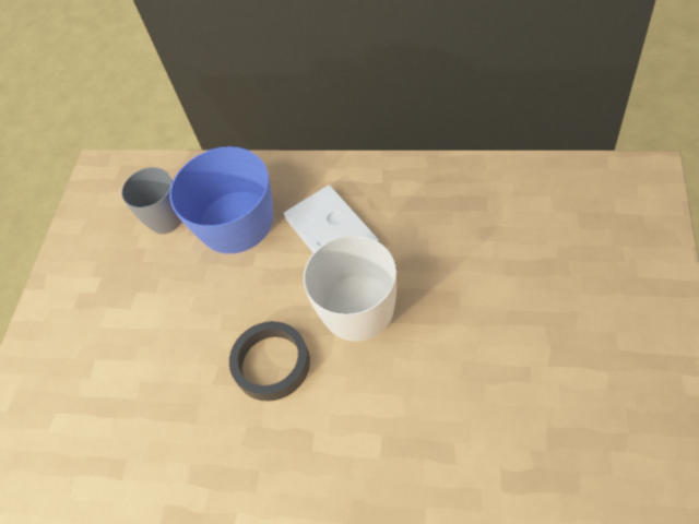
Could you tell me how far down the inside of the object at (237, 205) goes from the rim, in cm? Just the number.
8.3
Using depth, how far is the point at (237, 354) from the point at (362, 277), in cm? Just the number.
19.1
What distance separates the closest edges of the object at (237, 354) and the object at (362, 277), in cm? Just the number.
3.2
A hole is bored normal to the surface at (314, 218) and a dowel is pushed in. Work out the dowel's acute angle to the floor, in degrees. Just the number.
90
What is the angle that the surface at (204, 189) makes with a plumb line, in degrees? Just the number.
10
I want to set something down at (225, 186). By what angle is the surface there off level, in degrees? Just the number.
79
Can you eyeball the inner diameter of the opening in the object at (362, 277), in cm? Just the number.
10.9
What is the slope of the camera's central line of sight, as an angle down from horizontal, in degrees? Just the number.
57
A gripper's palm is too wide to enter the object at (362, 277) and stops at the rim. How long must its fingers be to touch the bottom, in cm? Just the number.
8.1
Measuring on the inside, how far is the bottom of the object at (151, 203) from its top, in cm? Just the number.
7.4
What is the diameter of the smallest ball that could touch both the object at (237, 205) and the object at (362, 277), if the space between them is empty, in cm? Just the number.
11.3
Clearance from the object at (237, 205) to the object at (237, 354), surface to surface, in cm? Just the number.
12.7
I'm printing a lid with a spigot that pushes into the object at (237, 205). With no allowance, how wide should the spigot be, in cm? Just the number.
13.3
